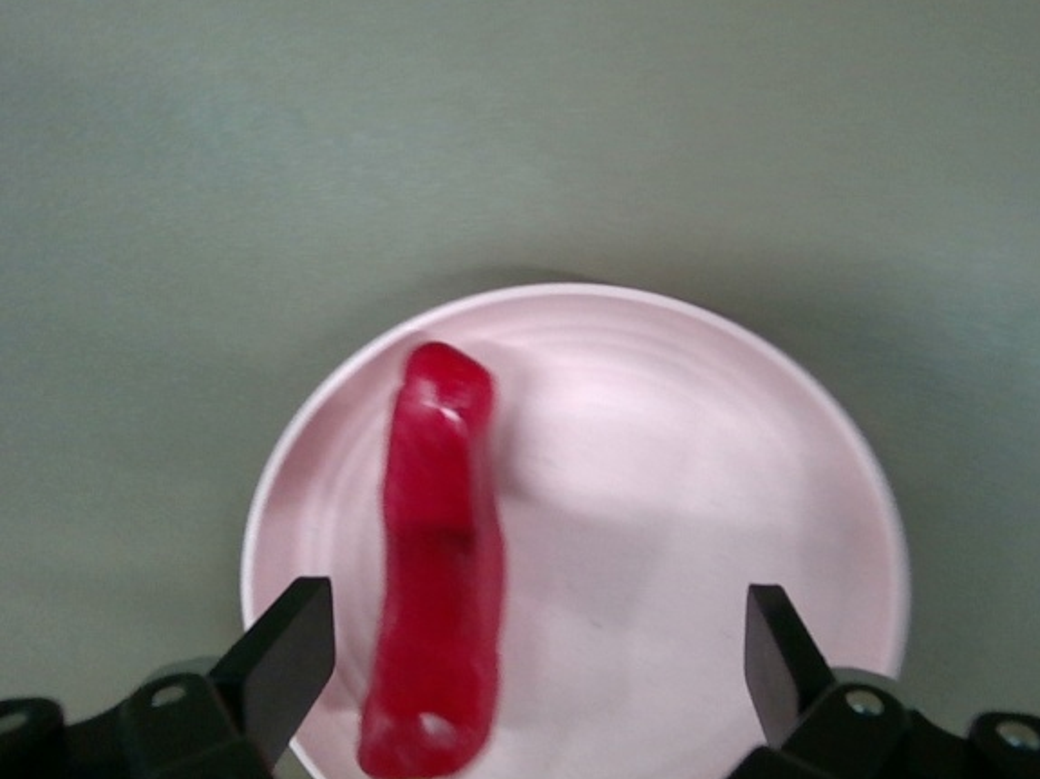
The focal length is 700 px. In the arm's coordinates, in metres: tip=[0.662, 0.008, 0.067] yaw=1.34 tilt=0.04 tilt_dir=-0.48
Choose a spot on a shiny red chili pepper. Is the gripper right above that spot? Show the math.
Shiny red chili pepper: pixel (438, 559)
Going straight down, the gripper lands at: (555, 522)
Offset right in the image ≈ -0.029 m
Offset up in the image ≈ 0.006 m (as if seen from straight overhead; perspective puts the point's pixel below the landing spot)
Image right, in the arm's axes = (cos(yaw), sin(yaw)) = (cos(1.34), sin(1.34)) = (0.229, 0.973)
Image up, in the arm's axes = (-sin(yaw), cos(yaw)) = (-0.973, 0.229)
Move = offset right * image right + offset up * image up = -0.029 * (0.229, 0.973) + 0.006 * (-0.973, 0.229) = (-0.012, -0.027) m
Target = tip + move = (0.662, 0.008) + (-0.012, -0.027) = (0.650, -0.019) m
Distance to move = sqrt((-0.012)^2 + (-0.027)^2) = 0.030 m
Lined up (within 0.02 m)? 0.030 >= 0.02, so no
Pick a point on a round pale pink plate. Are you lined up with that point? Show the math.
Round pale pink plate: pixel (724, 459)
Going straight down, the gripper lands at: (555, 522)
Offset right in the image ≈ 0.054 m
Offset up in the image ≈ 0.022 m
Image right, in the arm's axes = (cos(yaw), sin(yaw)) = (cos(1.34), sin(1.34)) = (0.229, 0.973)
Image up, in the arm's axes = (-sin(yaw), cos(yaw)) = (-0.973, 0.229)
Move = offset right * image right + offset up * image up = 0.054 * (0.229, 0.973) + 0.022 * (-0.973, 0.229) = (-0.009, 0.058) m
Target = tip + move = (0.662, 0.008) + (-0.009, 0.058) = (0.653, 0.066) m
Distance to move = sqrt((-0.009)^2 + 0.058^2) = 0.059 m
Lined up (within 0.02 m)? 0.059 >= 0.02, so no
